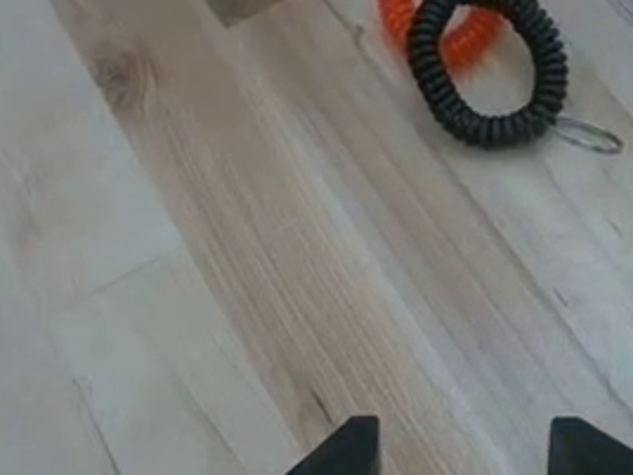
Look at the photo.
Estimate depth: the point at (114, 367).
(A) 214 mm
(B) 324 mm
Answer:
A
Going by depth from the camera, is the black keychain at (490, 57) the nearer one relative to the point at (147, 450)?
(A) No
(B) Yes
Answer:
A
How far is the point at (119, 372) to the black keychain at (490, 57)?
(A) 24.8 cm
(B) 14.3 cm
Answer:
B
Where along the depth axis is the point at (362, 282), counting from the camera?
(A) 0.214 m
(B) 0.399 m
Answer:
A
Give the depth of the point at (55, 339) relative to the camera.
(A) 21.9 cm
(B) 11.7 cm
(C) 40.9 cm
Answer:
A
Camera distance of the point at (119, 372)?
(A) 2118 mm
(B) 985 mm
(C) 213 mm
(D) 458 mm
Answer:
C
